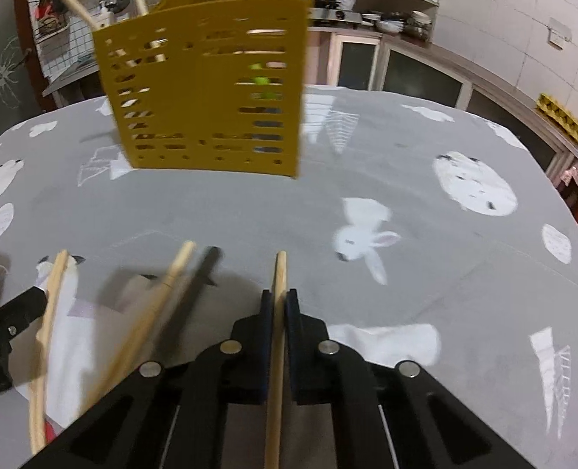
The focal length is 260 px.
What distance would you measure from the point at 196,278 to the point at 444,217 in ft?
0.584

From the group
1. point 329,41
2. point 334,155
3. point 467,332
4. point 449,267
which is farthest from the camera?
point 329,41

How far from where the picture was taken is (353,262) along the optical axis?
0.490ft

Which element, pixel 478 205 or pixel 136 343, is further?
pixel 478 205

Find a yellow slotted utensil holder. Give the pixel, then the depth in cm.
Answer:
[209,90], 14.5 cm

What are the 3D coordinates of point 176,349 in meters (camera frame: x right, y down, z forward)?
(-0.054, 0.057, 0.111)

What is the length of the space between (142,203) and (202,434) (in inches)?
6.69

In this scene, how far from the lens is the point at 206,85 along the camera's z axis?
0.466 ft

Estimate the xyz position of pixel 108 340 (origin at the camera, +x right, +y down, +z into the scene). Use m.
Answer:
(-0.096, 0.058, 0.108)

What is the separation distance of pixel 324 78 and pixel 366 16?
2.596 feet

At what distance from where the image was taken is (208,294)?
0.431ft

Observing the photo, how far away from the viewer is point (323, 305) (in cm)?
13.3

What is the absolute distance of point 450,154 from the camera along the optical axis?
23.3cm

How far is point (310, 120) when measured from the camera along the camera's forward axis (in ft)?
0.813

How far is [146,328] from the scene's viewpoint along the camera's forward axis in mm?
114

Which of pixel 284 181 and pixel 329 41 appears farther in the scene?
pixel 329 41

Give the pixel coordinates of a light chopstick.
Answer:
(175, 272)

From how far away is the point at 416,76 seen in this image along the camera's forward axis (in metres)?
0.997
